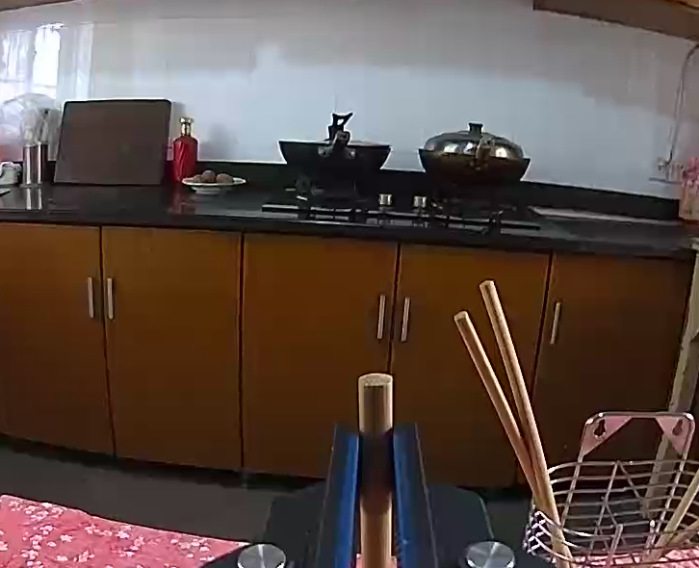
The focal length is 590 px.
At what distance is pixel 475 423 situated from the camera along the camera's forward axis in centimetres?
149.6

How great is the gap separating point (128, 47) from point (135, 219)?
83.6 cm

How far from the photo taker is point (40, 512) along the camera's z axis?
435 mm

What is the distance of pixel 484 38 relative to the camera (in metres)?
1.80

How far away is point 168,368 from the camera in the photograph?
1.49 metres

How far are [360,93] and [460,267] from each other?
77.1cm

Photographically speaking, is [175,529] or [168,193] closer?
[175,529]

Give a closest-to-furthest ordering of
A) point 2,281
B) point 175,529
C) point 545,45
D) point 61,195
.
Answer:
point 175,529 → point 2,281 → point 61,195 → point 545,45

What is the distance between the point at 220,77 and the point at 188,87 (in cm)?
11.4

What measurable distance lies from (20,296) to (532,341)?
4.496 feet

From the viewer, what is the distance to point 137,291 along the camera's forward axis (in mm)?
1443

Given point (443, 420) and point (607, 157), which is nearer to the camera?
point (443, 420)

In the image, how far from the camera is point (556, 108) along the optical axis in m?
1.84

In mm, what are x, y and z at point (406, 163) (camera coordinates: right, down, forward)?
(184, -393, 1901)

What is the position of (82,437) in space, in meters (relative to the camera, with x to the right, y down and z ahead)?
(-0.777, 0.439, 1.560)

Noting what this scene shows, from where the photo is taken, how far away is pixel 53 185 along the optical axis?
1.84 metres

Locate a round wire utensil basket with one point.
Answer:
(634, 540)

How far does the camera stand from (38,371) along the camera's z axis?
1.51m
